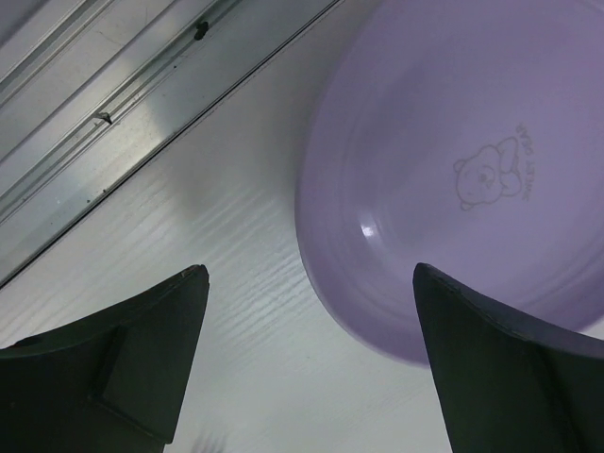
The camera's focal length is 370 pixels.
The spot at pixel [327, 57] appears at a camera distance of 15 centimetres.
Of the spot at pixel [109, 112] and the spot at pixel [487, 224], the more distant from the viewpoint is the spot at pixel [487, 224].
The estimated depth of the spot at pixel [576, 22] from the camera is 16 centimetres.
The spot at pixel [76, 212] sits 16 centimetres from the camera.
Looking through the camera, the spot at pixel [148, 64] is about 15 centimetres away.
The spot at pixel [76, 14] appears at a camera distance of 14 centimetres.
